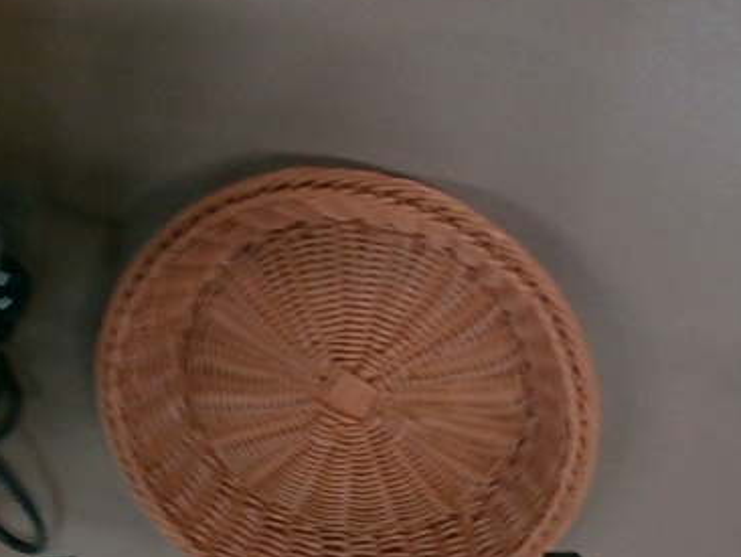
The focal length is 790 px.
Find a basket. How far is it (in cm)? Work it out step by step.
Position in the image: (349, 385)
Opposite edges: (100, 394), (598, 394)
Span in pixels = 598 − 100 = 498 px
Real span ≈ 28.9 cm
Depth = focal length × real span / span in pixels = 790 × 28.9 / 498 = 45.8 cm
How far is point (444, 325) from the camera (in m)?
0.47
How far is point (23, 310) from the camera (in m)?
0.51
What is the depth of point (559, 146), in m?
0.44
